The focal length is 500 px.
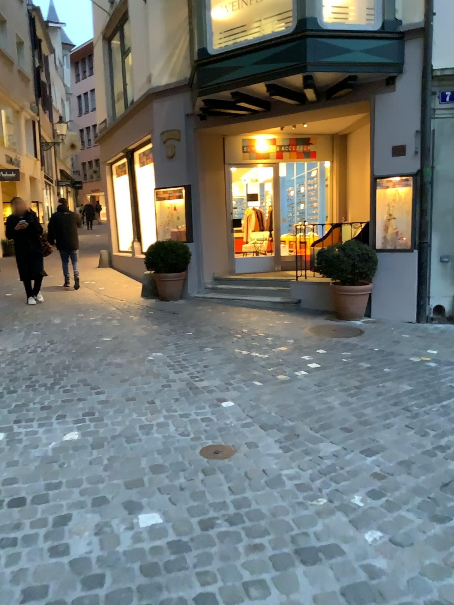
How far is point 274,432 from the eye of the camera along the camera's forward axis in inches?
124

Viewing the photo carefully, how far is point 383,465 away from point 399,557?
776 millimetres

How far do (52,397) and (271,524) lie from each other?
2.22 m

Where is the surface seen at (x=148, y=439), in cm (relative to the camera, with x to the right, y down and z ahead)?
(-47, 88, 303)

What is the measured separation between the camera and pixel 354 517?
7.26 ft

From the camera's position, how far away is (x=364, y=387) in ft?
13.0

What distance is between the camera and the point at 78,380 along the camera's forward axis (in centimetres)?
416

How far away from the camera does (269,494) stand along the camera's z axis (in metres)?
2.42

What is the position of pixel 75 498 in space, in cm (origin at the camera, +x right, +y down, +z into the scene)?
(-72, 97, 237)

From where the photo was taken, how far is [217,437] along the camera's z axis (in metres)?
3.07

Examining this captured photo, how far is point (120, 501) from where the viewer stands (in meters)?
2.35

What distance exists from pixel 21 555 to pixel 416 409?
2657mm

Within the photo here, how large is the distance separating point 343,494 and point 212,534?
0.69 meters

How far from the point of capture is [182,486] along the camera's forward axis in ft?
8.16

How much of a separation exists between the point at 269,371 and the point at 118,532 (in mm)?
2481

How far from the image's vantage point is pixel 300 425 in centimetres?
325

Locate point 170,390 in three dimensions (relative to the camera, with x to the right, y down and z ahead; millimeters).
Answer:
(-443, 748, 3941)
